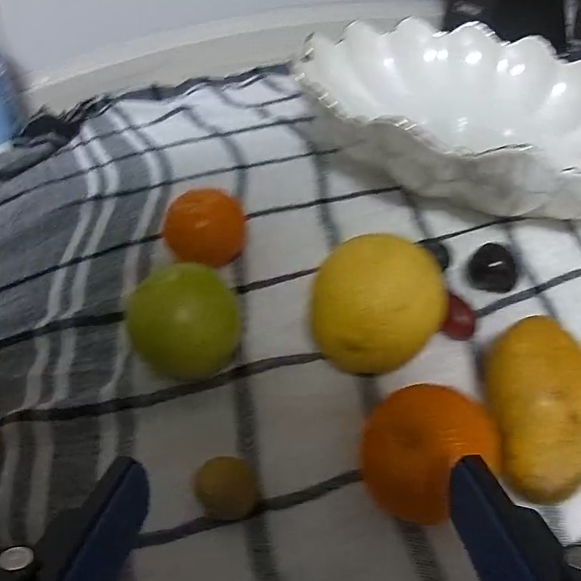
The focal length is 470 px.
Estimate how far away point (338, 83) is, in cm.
33.7
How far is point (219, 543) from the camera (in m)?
0.159
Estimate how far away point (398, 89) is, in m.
0.371
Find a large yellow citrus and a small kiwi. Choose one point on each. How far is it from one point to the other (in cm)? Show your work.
Large yellow citrus: pixel (379, 302), depth ≈ 16.9 cm
Small kiwi: pixel (224, 487), depth ≈ 15.5 cm
Gap across the image ≈ 8.4 cm
Depth gap = 16.9 − 15.5 = 1.4 cm
Total distance = √(gap across the image² + depth gap²) = √(8.4² + 1.4²) = 8.5 cm
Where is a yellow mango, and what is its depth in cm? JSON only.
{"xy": [547, 409], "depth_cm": 15.0}
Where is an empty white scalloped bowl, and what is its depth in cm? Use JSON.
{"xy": [481, 112], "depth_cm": 36.0}
